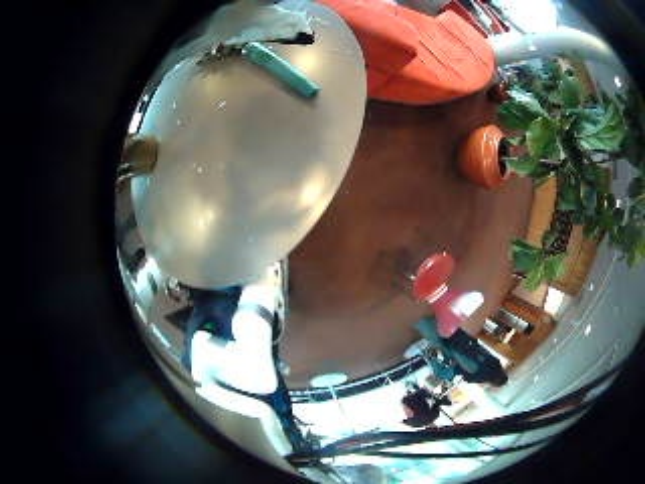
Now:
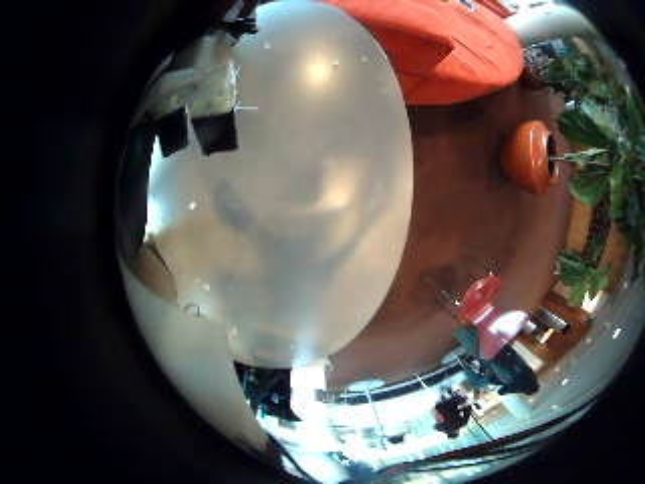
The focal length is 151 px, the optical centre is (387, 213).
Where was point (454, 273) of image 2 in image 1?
[410, 256]
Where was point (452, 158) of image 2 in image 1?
[412, 150]
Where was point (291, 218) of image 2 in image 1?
[290, 117]
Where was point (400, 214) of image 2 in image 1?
[352, 129]
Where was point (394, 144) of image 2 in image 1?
[354, 93]
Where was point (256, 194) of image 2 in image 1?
[274, 102]
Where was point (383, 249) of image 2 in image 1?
[339, 147]
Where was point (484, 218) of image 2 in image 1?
[440, 208]
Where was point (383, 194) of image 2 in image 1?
[344, 115]
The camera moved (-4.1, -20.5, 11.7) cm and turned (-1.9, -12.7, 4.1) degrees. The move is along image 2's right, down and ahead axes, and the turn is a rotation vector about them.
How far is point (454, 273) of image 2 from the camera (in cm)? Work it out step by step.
Match in image 1: (410, 256)
Lens distortion: too large to triangulate
Depth ≈ 135.2 cm
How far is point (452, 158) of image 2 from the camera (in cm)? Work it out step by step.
Match in image 1: (412, 150)
Lens distortion: small
Corrected for the turn = (412, 150) rotated by (1.9, 12.7, -4.1) degrees = (444, 137)
Shift in y = 137 - 158 = -21 px
Pixels from centre = 137 - 213 = -76 px
Depth = (focal length * move down - pixels from centre * move ahead) / shift = (151 * (-20.5) - (-76) * 11.7) / (-21) = (-3095.5 - (-889.2)) / (-21) = -2206.3 / (-21) = 105.1 cm
